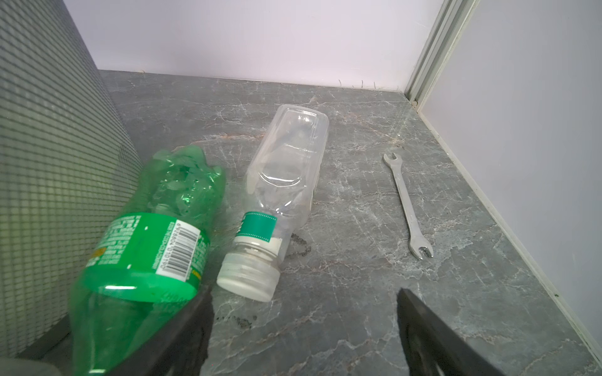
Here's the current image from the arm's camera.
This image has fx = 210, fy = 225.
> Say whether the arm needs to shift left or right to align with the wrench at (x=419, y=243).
right
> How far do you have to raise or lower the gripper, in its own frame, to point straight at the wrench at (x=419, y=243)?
down 0.053 m
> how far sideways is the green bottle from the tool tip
left 0.086 m
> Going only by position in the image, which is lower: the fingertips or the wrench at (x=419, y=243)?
the fingertips
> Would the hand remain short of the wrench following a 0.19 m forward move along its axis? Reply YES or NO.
NO
